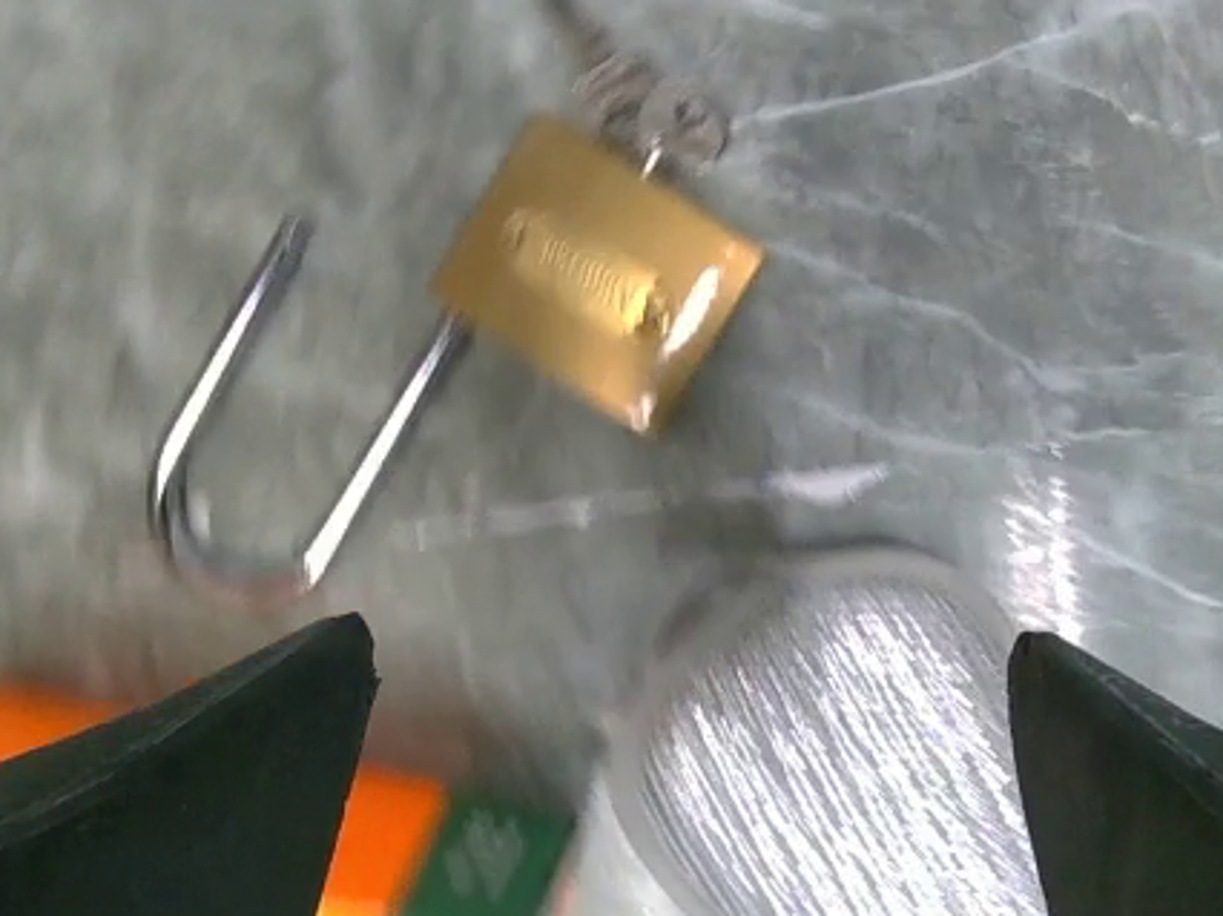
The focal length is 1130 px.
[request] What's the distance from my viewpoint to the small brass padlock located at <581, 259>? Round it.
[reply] 23 centimetres or so.
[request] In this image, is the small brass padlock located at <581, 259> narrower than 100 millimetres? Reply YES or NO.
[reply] YES
